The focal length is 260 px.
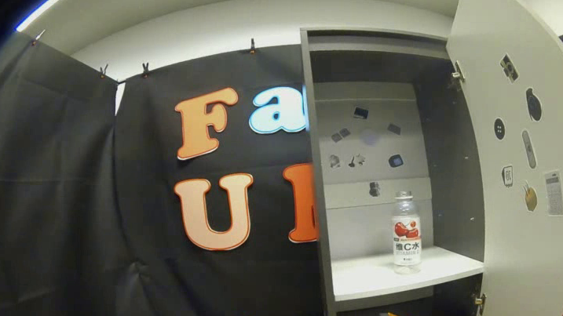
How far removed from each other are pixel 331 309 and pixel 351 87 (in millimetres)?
756

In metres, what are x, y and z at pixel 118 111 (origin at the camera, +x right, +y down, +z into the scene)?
(-0.827, -0.312, 1.073)

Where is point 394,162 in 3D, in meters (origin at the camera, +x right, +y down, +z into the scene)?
(0.350, 0.007, 0.729)

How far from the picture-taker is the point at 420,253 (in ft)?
1.472

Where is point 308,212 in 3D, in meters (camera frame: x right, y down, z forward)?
(0.095, 0.221, 0.879)

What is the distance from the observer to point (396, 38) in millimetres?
548

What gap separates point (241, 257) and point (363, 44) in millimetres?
902

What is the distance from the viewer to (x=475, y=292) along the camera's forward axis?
381 mm

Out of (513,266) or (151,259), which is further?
(151,259)

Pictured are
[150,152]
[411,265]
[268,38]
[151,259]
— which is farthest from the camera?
[268,38]

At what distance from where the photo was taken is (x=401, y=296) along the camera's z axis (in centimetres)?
59.6

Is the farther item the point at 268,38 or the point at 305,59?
the point at 268,38

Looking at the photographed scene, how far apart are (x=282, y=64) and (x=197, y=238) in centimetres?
94.6

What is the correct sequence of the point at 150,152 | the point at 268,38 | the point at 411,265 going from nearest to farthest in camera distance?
1. the point at 411,265
2. the point at 150,152
3. the point at 268,38

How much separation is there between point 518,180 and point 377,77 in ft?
1.857

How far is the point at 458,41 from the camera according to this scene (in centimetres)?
44.9

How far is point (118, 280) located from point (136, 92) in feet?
3.304

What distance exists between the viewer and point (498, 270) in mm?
318

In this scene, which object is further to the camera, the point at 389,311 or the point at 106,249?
the point at 106,249

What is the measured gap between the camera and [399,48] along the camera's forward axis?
540 millimetres

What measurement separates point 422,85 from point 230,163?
0.771m

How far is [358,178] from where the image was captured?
0.731 metres

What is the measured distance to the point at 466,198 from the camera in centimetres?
49.1
